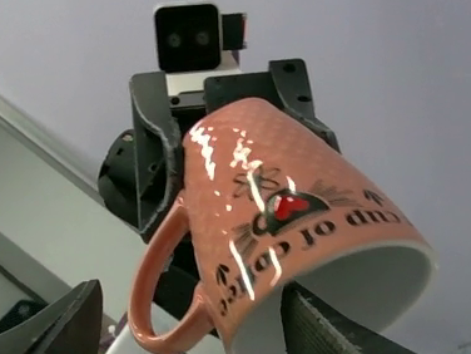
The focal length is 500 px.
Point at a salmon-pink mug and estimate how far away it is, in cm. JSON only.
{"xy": [274, 209], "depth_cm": 14.0}
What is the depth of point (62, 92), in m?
0.781
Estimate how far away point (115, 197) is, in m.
0.322
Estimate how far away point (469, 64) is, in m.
0.482
